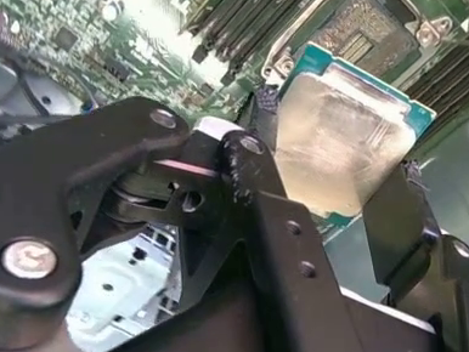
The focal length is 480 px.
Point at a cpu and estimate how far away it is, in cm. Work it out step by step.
Pixel: (342, 123)
Edges: (278, 107), (389, 173)
Apparent size = √((389 − 278)² + (173 − 107)²) = 129 px
True size ≈ 4.0 cm
Distance = focal length × true size / apparent size = 480 × 4.0 / 129 = 14.9 cm
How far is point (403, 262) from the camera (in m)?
0.13
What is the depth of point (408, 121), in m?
0.14
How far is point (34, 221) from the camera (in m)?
0.07
